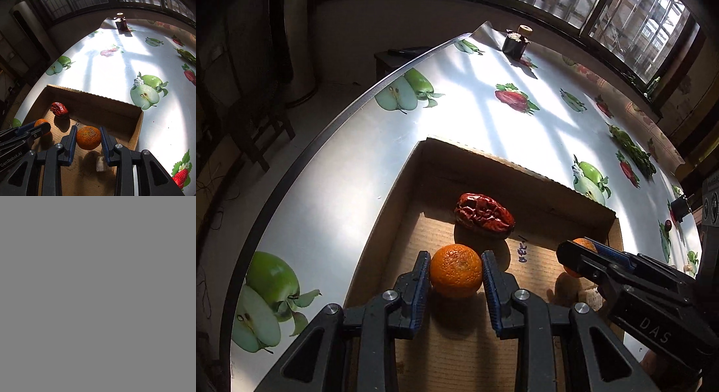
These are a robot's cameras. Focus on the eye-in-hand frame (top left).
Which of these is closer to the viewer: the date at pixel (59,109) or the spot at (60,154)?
The spot at (60,154)
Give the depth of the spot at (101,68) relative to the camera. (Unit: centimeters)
About 23.2 centimeters
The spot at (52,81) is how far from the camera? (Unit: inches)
About 9.7 inches
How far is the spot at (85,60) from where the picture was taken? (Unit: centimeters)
About 27.1 centimeters
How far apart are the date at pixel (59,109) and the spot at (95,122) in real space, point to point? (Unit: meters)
About 0.068 meters
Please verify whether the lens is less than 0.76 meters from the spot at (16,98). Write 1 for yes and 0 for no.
0
